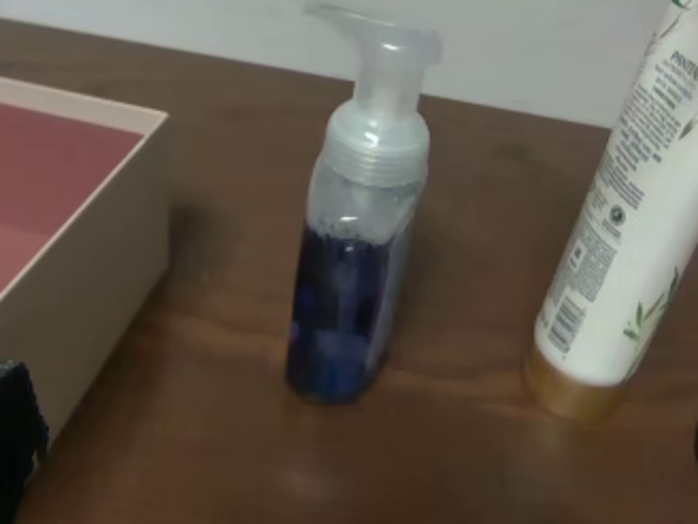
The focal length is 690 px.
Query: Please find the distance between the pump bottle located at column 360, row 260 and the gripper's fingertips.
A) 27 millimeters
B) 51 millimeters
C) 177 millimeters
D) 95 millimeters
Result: C
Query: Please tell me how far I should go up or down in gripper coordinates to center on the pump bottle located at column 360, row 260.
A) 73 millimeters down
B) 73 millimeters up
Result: A
